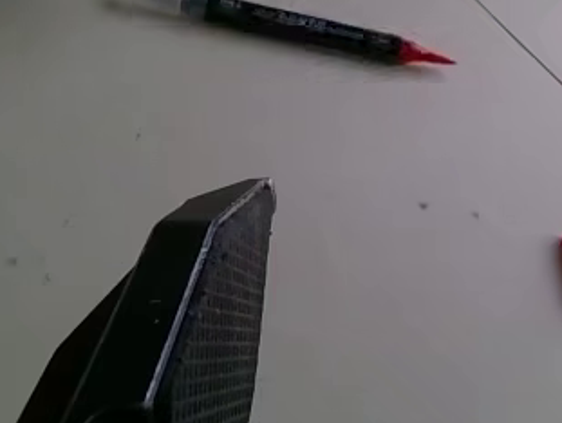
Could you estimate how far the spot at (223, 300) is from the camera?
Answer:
Around 78 millimeters.
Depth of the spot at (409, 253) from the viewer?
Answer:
I'd estimate 209 millimeters.
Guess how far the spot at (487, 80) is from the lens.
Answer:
274 millimeters from the camera.
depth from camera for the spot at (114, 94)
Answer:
The camera is 218 millimeters from the spot at (114, 94).
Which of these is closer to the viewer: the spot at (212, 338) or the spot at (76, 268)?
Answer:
The nearer one is the spot at (212, 338).
